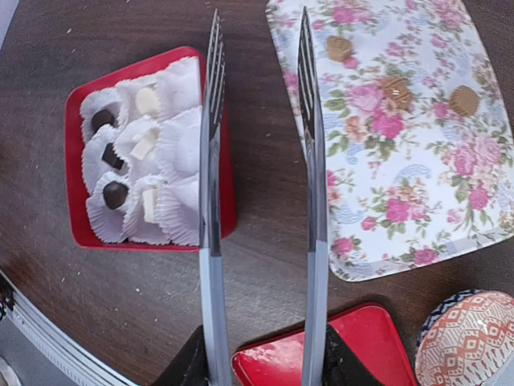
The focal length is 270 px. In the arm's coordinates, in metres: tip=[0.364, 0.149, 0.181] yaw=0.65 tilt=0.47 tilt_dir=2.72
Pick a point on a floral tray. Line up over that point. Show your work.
Floral tray: pixel (422, 192)
Where the gripper would land: (305, 246)
Offset right in the picture ≈ 0.112 m
Offset up in the picture ≈ 0.050 m
Picture right, in the arm's axes = (cos(yaw), sin(yaw)) = (cos(0.65), sin(0.65)) = (0.796, 0.605)
Picture up, in the arm's axes = (-sin(yaw), cos(yaw)) = (-0.605, 0.796)
Move = offset right × picture right + offset up × picture up = 0.112 × (0.796, 0.605) + 0.050 × (-0.605, 0.796) = (0.059, 0.108) m
New position = tip + move = (0.364, 0.149) + (0.059, 0.108) = (0.423, 0.257) m
Distance to move = √(0.059² + 0.108²) = 0.123 m
Lined up already (within 0.02 m)? 0.123 ≥ 0.02, so no
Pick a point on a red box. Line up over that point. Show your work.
Red box: pixel (84, 236)
Where the gripper would land: (305, 246)
Offset right in the picture ≈ -0.244 m
Offset up in the picture ≈ 0.003 m
Picture right, in the arm's axes = (cos(yaw), sin(yaw)) = (cos(0.65), sin(0.65)) = (0.796, 0.605)
Picture up, in the arm's axes = (-sin(yaw), cos(yaw)) = (-0.605, 0.796)
Move = offset right × picture right + offset up × picture up = -0.244 × (0.796, 0.605) + 0.003 × (-0.605, 0.796) = (-0.196, -0.145) m
New position = tip + move = (0.364, 0.149) + (-0.196, -0.145) = (0.168, 0.004) m
Distance to move = √((-0.196)² + (-0.145)²) = 0.244 m
Lined up already (within 0.02 m)? 0.244 ≥ 0.02, so no
